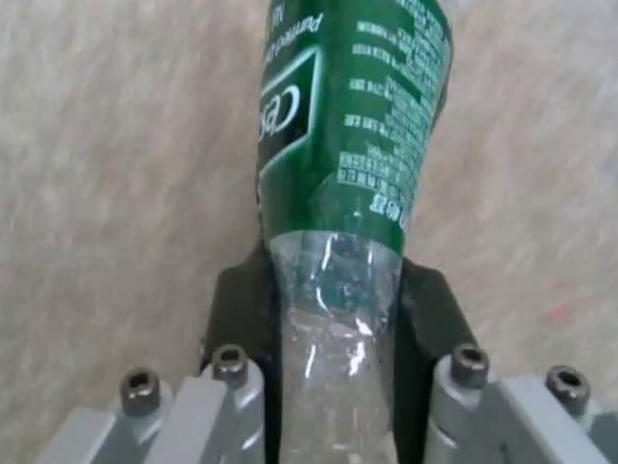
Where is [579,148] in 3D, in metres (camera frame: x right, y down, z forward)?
(0.130, -0.030, 0.225)

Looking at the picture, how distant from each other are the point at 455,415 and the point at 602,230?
0.17 meters

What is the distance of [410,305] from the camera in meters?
0.11

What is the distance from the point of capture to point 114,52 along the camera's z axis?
167mm

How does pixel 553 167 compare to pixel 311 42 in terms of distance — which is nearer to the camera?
pixel 311 42

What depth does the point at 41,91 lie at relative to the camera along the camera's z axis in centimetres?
15.5

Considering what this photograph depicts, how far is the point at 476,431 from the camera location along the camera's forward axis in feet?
0.27

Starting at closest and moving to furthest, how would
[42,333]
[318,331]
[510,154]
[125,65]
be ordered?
[318,331]
[42,333]
[125,65]
[510,154]

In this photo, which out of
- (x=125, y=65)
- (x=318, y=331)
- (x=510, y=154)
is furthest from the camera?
(x=510, y=154)

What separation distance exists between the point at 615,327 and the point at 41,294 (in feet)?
0.75

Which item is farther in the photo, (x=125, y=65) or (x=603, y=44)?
(x=603, y=44)

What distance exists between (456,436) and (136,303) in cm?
10.4

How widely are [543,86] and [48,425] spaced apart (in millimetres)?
240

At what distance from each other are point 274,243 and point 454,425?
53 mm

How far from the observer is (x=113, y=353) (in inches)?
5.43

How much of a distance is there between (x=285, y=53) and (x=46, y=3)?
10.6 cm

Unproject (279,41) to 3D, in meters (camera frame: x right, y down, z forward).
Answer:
(-0.008, -0.039, 0.124)

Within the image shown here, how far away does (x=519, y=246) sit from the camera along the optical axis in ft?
0.65

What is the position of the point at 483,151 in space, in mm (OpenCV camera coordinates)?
(78, -27, 206)

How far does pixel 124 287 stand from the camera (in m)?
0.14

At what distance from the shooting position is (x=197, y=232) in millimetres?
158

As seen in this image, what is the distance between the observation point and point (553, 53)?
0.24 m

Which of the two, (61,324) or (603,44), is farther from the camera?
(603,44)
